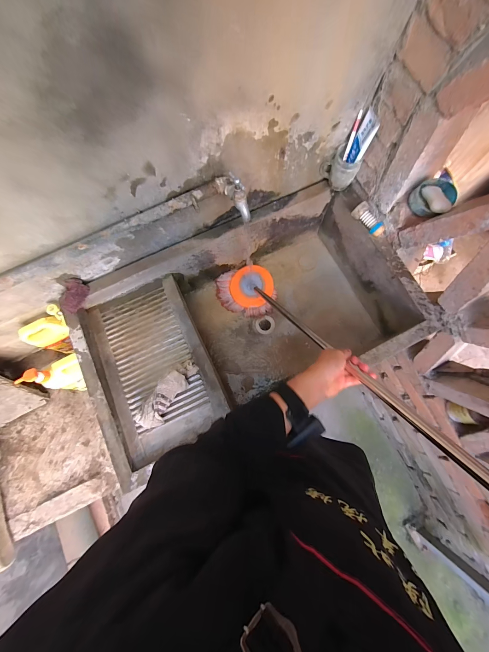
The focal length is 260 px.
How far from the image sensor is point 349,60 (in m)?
0.475

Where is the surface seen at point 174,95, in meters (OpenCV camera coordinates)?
(-0.107, -0.352, 0.401)

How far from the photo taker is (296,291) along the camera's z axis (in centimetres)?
92.8

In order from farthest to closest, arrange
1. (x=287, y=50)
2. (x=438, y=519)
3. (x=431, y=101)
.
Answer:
(x=438, y=519)
(x=431, y=101)
(x=287, y=50)

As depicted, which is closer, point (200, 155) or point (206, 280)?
point (200, 155)

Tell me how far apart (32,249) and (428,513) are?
1760 mm

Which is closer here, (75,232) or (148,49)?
(148,49)

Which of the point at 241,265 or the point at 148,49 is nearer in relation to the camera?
the point at 148,49

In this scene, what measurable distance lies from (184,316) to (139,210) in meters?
0.275

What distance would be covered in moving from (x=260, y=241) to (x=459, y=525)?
1.339 metres

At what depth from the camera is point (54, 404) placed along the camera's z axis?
2.856 ft

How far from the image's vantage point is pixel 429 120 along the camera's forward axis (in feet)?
1.647

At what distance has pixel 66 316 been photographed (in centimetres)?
66.3

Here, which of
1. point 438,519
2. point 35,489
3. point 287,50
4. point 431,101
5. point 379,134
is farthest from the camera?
point 438,519

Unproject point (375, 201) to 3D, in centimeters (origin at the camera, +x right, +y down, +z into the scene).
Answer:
(35.7, -33.7, 71.4)

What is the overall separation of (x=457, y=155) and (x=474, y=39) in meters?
0.852

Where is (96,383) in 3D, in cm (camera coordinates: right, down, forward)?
(-35.8, 13.9, 63.4)

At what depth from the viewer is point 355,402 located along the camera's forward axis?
1318 mm

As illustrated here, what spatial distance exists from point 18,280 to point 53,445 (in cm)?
57.6

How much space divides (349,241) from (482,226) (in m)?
0.348

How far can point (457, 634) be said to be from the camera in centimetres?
113.0

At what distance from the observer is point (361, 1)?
15.85 inches

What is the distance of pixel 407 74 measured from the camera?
0.500 metres
